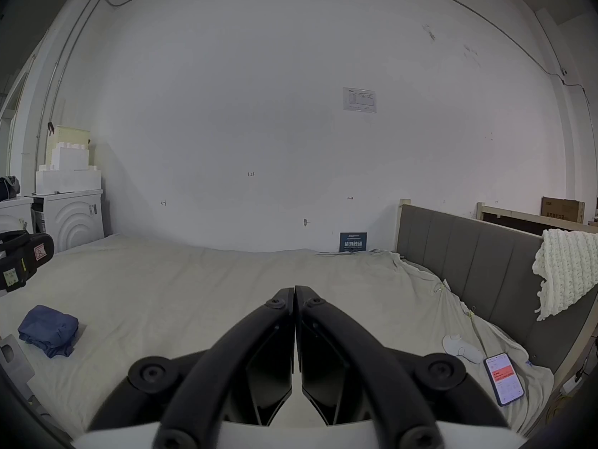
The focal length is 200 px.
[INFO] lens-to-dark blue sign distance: 124.8cm
